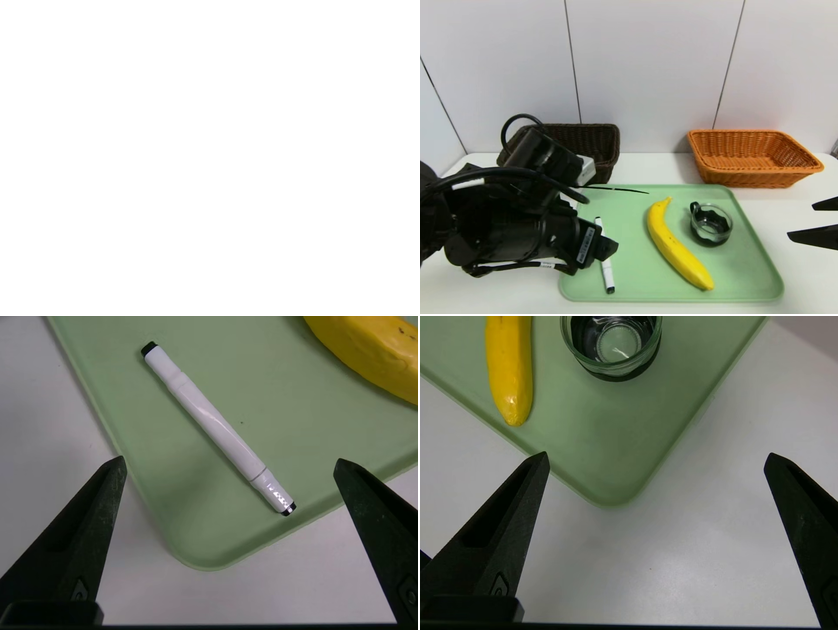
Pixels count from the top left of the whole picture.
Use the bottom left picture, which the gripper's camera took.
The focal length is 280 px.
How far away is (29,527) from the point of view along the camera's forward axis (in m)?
0.20

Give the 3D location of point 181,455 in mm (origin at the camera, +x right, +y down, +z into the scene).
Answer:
(-20, -13, 206)

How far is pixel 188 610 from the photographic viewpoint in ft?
0.70

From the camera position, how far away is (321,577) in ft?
0.72

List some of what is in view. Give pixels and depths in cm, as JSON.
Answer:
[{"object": "marker", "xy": [215, 423], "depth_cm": 19.5}]

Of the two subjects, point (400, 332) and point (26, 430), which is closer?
point (400, 332)

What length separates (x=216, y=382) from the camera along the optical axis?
0.21 meters

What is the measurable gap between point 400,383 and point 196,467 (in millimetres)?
154

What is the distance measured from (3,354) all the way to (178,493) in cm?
15.8

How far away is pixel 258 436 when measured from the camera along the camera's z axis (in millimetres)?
210

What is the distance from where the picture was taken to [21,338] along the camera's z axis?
0.645 feet

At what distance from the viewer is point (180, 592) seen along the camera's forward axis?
8.32 inches

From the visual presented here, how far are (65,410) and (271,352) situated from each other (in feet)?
0.51

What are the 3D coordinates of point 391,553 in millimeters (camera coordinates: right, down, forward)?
(56, 25, 86)

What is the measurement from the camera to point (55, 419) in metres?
0.20

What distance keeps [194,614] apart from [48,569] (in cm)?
17.0

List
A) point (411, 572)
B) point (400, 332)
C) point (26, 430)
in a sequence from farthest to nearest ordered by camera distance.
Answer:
point (26, 430)
point (400, 332)
point (411, 572)

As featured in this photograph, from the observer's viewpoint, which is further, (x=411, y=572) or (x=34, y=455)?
(x=34, y=455)
